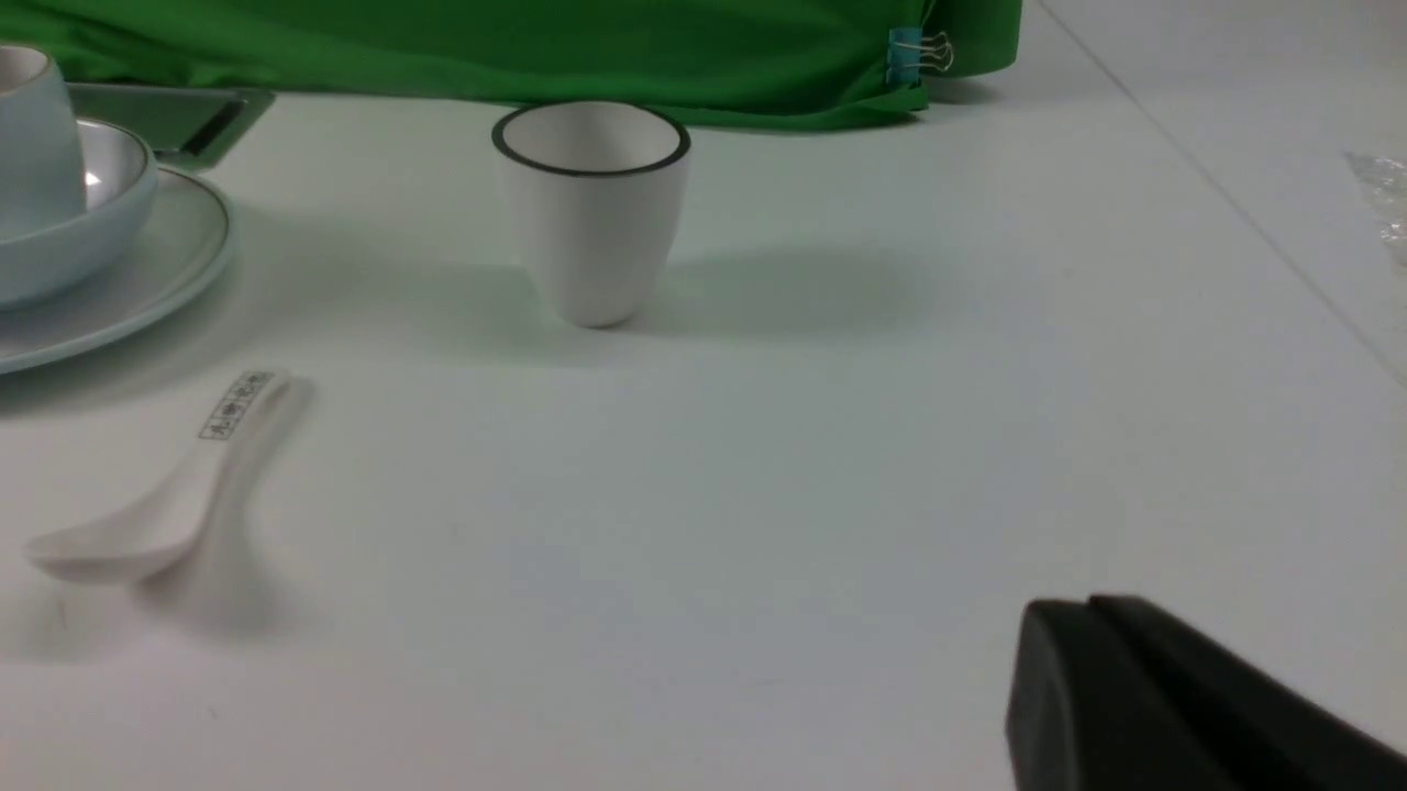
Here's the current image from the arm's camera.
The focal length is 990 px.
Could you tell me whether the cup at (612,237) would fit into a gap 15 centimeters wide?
yes
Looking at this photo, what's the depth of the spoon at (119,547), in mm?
301 millimeters
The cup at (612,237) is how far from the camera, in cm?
38.6 centimeters
